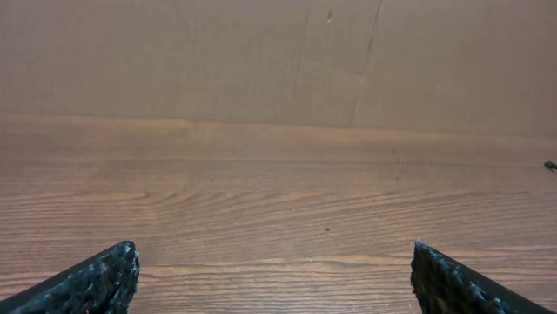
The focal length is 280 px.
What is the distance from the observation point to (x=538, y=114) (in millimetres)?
754

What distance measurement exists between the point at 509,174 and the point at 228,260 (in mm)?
570

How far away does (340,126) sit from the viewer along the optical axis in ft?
2.193

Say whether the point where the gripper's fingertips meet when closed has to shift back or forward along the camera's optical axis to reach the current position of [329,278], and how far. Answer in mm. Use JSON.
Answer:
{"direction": "forward", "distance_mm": 199}

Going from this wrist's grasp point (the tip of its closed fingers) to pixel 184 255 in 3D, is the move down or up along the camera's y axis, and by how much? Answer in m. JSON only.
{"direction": "down", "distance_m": 0.070}

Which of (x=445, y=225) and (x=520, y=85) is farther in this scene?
(x=520, y=85)

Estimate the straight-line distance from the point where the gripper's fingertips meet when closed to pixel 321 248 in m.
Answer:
0.251

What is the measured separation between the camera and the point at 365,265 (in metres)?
0.315

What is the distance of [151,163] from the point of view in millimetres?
440

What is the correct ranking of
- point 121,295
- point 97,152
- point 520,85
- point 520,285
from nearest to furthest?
point 121,295 → point 520,285 → point 97,152 → point 520,85

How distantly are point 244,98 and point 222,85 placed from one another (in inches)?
2.11

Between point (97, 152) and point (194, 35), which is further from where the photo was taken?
point (194, 35)

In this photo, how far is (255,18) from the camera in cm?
53.4

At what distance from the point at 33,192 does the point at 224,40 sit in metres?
0.386

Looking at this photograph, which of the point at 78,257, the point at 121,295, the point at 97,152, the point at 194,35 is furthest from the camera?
the point at 194,35

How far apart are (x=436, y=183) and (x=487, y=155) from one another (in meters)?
0.235

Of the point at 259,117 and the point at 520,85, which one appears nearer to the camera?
the point at 259,117

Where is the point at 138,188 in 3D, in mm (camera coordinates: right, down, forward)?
(-192, 43, 384)

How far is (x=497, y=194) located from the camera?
48.2 cm

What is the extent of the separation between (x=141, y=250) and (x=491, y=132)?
34.03 inches

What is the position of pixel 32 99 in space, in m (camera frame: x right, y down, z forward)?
(-0.471, -0.109, 0.534)

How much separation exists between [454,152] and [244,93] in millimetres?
476

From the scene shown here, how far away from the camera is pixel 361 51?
1.956ft

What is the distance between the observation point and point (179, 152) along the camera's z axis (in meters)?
0.482

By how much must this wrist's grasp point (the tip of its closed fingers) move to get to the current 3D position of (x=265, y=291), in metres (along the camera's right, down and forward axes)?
(-0.013, 0.096, 0.177)

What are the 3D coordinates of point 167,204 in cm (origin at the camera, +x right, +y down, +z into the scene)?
(-14.5, 6.1, 36.4)

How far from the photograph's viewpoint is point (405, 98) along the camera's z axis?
2.181ft
